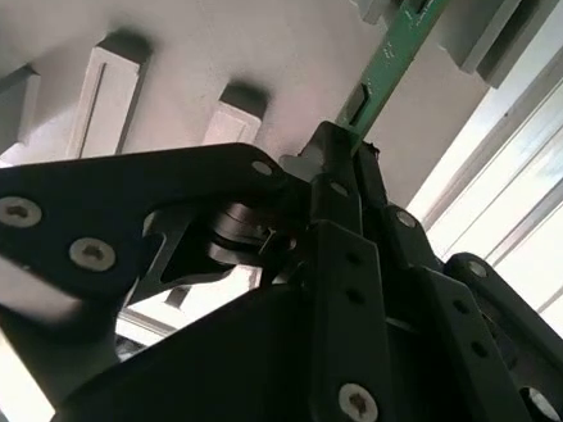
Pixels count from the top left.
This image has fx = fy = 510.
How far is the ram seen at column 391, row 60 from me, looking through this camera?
15.4 cm.
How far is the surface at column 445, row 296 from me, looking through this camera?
9.5 cm.
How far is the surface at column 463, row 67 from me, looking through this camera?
15.9 cm.
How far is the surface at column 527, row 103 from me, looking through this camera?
19.3 cm.
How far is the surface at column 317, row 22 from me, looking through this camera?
17.6 cm.
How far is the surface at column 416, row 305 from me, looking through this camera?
9.8 cm.
